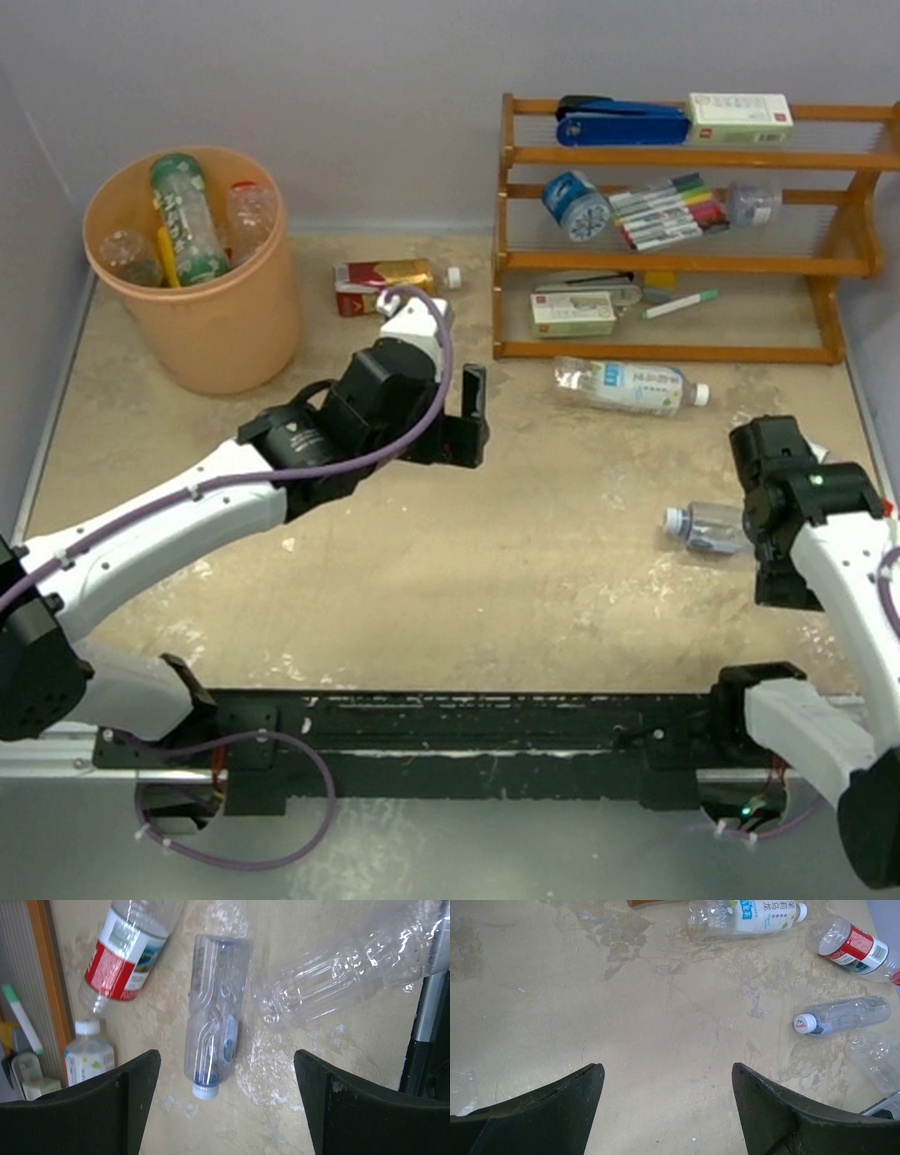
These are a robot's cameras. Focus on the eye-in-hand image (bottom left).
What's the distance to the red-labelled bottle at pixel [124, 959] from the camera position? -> 23.8 centimeters
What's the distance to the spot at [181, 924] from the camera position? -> 26.7 centimeters
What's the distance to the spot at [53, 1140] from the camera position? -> 6.0 centimeters
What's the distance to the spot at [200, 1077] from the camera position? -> 26.2 centimeters
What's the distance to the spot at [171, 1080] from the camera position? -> 33.5 centimeters
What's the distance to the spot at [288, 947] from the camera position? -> 23.3 centimeters
